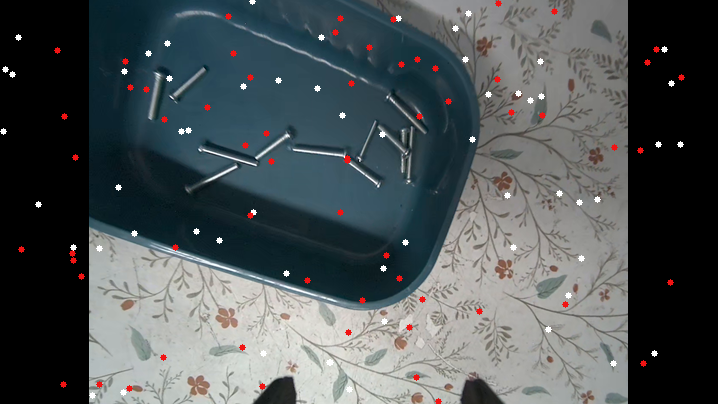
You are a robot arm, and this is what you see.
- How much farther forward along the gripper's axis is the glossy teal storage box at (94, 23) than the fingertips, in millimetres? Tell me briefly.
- 139 mm ahead.
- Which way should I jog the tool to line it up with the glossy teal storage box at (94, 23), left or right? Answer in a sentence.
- That's left.
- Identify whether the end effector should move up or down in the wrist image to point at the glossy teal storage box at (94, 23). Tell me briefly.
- Up, in the camera frame.
